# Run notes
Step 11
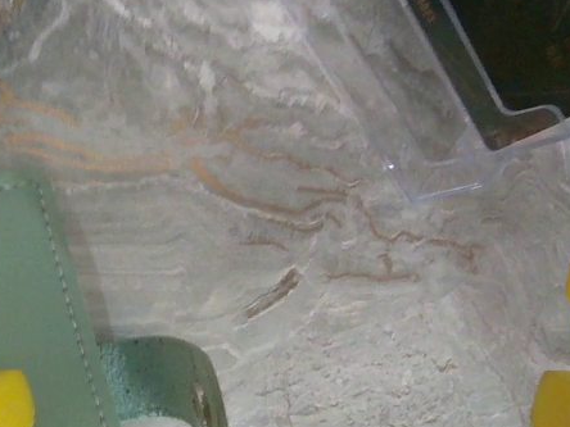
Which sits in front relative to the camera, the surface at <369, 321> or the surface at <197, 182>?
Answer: The surface at <197, 182>.
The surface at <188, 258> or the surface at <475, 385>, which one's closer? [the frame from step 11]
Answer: The surface at <188, 258>.
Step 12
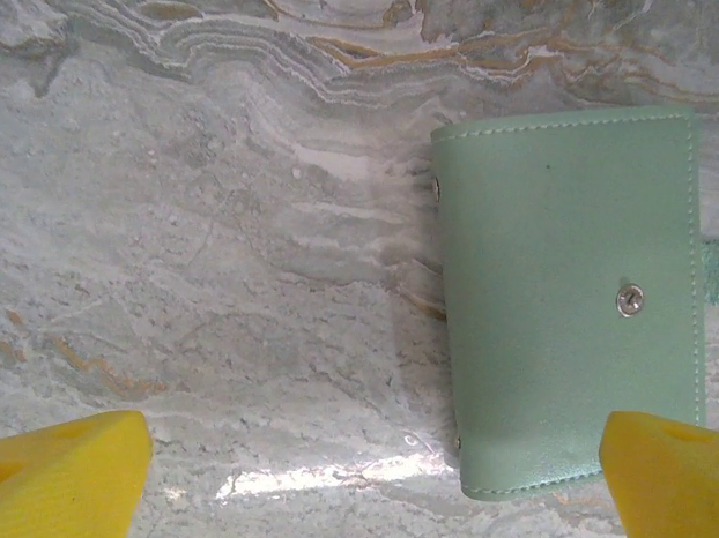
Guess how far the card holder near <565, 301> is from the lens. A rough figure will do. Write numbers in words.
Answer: Twelve centimetres.
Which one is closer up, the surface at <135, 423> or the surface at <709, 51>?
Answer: The surface at <135, 423>.
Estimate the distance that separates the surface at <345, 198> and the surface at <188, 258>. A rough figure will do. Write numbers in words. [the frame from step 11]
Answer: Seven centimetres.
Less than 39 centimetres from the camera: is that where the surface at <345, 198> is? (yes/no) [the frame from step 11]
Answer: Yes.
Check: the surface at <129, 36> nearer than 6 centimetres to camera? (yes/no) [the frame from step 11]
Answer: No.
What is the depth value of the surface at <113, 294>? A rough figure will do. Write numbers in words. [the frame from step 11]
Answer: Thirteen centimetres.
